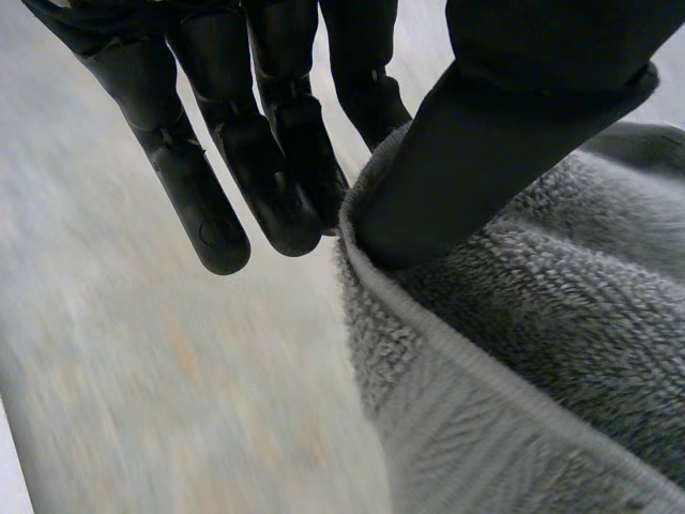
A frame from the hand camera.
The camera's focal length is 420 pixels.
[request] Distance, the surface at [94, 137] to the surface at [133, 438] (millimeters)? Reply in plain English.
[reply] The surface at [133, 438] lies at a distance from the surface at [94, 137] of about 485 millimeters.
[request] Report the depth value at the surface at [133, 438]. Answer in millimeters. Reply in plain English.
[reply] The z-distance from the camera to the surface at [133, 438] is 527 millimeters.
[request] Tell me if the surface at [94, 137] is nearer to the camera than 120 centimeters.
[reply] yes
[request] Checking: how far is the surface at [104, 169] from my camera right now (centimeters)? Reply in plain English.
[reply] From where the picture was taken, the surface at [104, 169] is about 67.1 centimeters away.
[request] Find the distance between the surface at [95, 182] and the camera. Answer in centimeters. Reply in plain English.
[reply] Looking through the camera, the surface at [95, 182] is about 66.2 centimeters away.
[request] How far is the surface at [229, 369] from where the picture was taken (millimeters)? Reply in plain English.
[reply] The surface at [229, 369] lies at roughly 562 millimeters from the camera.
